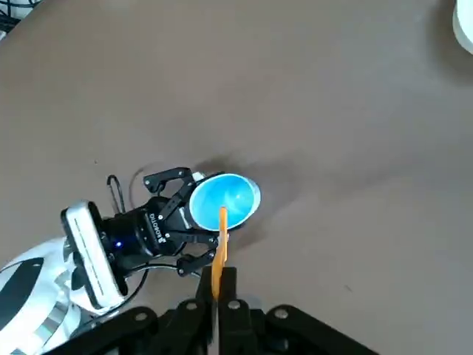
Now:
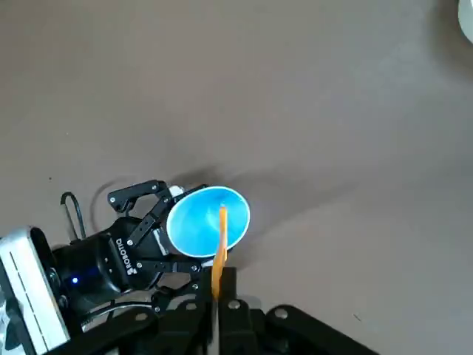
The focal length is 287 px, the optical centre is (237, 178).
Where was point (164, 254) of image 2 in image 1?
[187, 227]
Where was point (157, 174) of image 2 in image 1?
[183, 160]
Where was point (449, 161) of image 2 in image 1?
[438, 156]
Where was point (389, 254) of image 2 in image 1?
[380, 236]
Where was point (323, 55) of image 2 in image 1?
[328, 59]
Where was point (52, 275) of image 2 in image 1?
[103, 237]
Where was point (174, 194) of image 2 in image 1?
[196, 179]
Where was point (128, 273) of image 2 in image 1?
[159, 241]
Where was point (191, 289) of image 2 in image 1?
[207, 257]
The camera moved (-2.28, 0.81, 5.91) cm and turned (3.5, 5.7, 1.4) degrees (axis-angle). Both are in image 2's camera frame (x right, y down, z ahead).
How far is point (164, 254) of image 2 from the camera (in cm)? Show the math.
Match in image 1: (187, 227)
Lens distortion: small
With the camera's turn undone = (187, 227) rotated by (-3.5, -5.7, -1.4) degrees = (158, 248)
Parallax in x = 158 - 164 = -6 px, too small to triangulate
Depth: about 30.5 cm
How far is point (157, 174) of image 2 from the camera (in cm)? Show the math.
Match in image 1: (183, 160)
Lens distortion: small
With the camera's turn undone = (183, 160) rotated by (-3.5, -5.7, -1.4) degrees = (153, 179)
Parallax in y = 179 - 174 = 5 px, too small to triangulate
Depth: about 38.3 cm
